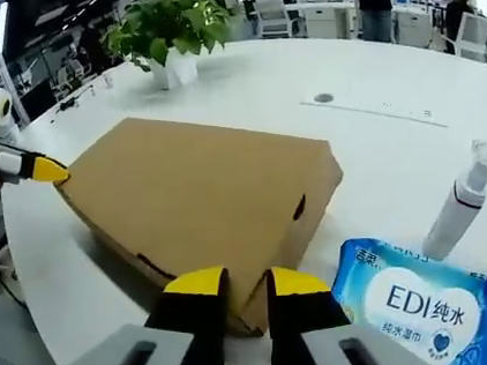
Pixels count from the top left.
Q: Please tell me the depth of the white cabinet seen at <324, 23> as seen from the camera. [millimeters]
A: ~2581 mm
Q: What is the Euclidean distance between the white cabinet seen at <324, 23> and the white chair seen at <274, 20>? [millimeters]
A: ~719 mm
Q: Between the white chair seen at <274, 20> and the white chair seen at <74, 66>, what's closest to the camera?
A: the white chair seen at <274, 20>
